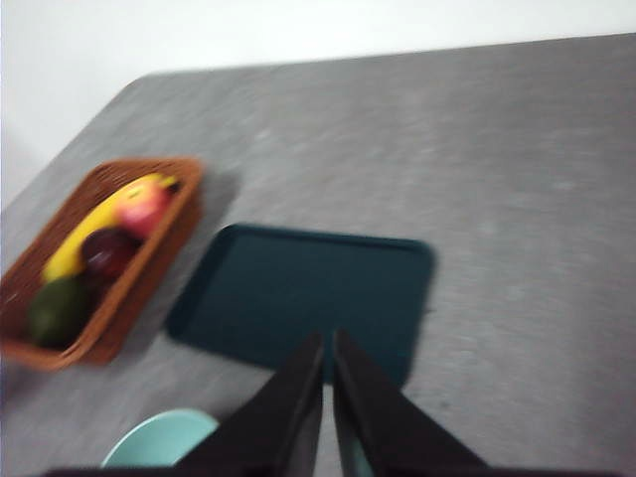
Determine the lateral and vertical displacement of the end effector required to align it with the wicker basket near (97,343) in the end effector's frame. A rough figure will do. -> left 23 cm and down 19 cm
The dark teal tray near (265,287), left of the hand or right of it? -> left
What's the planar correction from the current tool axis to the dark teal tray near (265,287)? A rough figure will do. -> left 6 cm and down 15 cm
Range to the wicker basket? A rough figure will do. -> 45 cm
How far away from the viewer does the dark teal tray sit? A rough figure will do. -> 48 cm
